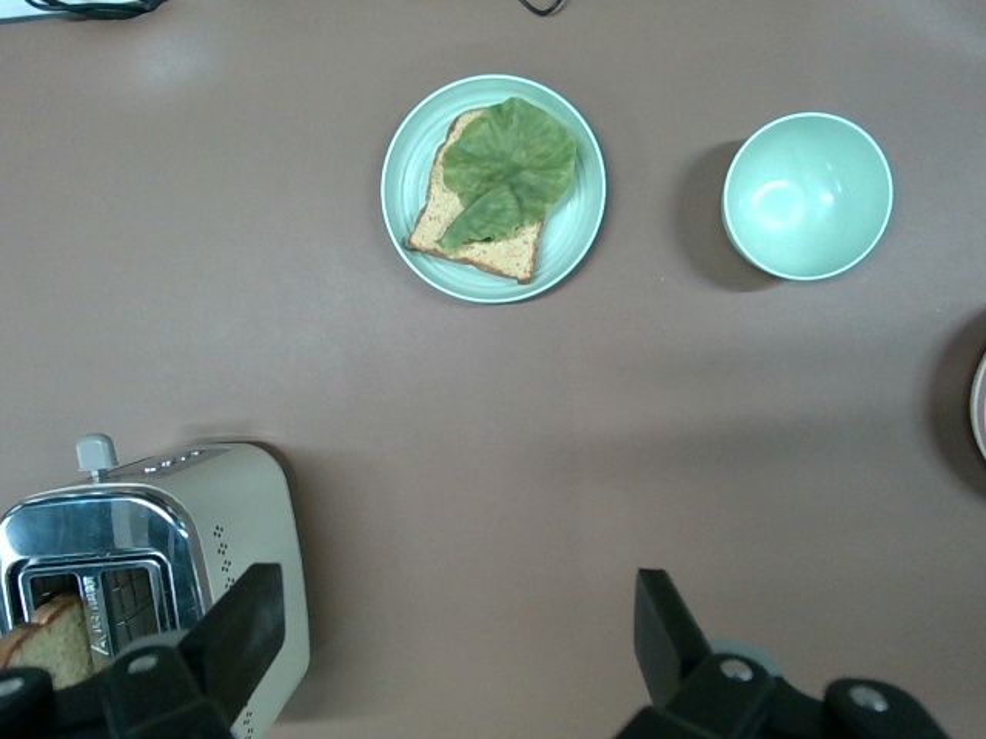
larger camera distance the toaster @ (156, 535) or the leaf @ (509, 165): The leaf.
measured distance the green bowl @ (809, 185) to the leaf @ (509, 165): 26.6 cm.
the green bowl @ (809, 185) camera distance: 52.4 cm.
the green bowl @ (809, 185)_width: 13.4 cm.
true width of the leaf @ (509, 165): 10.3 cm.
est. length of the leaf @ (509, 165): 15.1 cm.
